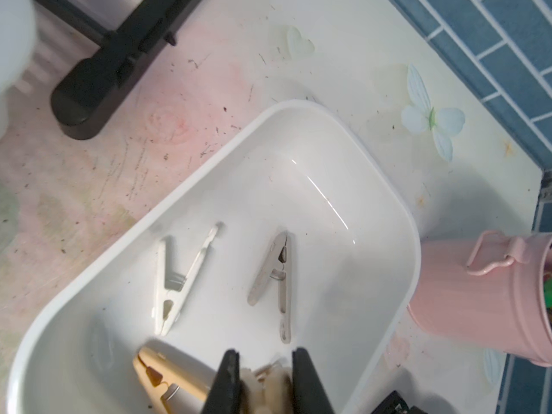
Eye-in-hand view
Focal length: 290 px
**Should a helper move the white clothespin at (175, 294) left or right, as seen here, to put it in line with the gripper?**
right

**The tan clothespin at (267, 402) is the target. Does the white tray at (289, 129) need to go farther from the camera or closer to it to reach it? Answer with one word.**
closer

**Against the white tray at (289, 129), is the white clothespin at (175, 294) positioned right or left in this shot?**
left

**Pretend the robot grabs the tan clothespin at (267, 402) and brings it to the white clothespin at (175, 294). Does the gripper carry it left or right in the frame?**
left

**which direction in depth does the tan clothespin at (267, 402) travel to get to the white clothespin at (175, 294): farther from the camera or closer to it?**
farther

